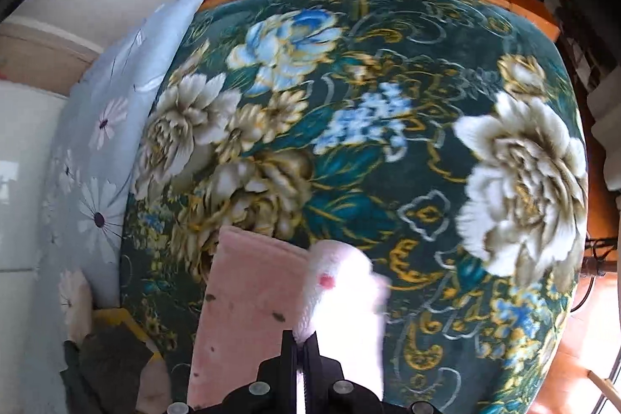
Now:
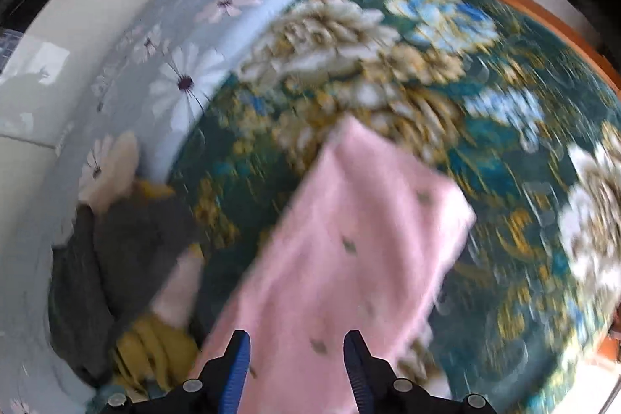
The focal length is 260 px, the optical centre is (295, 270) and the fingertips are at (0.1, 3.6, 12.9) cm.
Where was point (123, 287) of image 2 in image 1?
[111, 404]
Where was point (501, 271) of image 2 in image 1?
[393, 316]
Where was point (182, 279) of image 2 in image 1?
[153, 382]
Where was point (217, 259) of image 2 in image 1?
[172, 359]
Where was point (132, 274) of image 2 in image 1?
[113, 393]
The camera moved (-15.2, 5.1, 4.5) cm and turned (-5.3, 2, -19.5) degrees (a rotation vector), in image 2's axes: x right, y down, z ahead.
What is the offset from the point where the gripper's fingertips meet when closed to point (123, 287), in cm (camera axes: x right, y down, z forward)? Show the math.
Same point in image 1: (111, 404)
Lens distortion: too large to triangulate
Depth ≈ 24.8 cm
Right of the camera ≈ -19.5 cm
Down from the camera ≈ 1.9 cm
From the fingertips = (right, down, depth) - fingertips = (-19.5, 1.9, 24.8) - (0.1, 3.6, 12.9) = (-19.6, -1.7, 11.9) cm
Between the fingers? no
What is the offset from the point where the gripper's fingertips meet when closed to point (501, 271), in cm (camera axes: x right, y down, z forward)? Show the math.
Same point in image 1: (393, 316)
Lens distortion: too large to triangulate
Depth ≈ 22.3 cm
Right of the camera ≈ 22.9 cm
Down from the camera ≈ 0.1 cm
From the fingertips = (right, down, depth) - fingertips = (22.9, 0.1, 22.3) - (0.1, 3.6, 12.9) = (22.8, -3.5, 9.4) cm
Between the fingers? no
